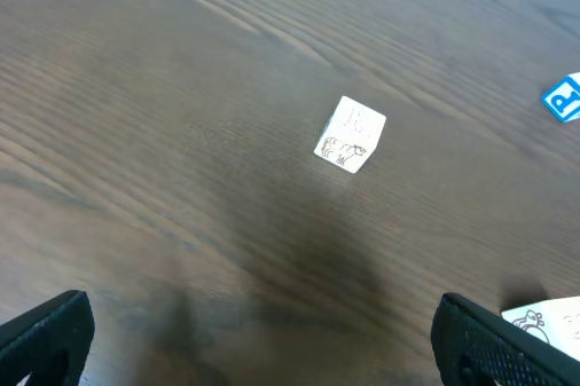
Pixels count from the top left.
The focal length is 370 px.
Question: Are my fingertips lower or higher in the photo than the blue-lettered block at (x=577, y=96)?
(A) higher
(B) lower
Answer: B

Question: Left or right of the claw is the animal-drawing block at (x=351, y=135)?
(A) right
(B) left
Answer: A

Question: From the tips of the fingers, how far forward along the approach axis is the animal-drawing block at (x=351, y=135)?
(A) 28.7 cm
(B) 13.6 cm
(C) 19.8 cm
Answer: B

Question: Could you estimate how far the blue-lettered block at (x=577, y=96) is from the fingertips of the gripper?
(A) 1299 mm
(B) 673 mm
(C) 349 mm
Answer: C

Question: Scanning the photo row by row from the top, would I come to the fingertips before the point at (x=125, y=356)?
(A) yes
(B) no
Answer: A

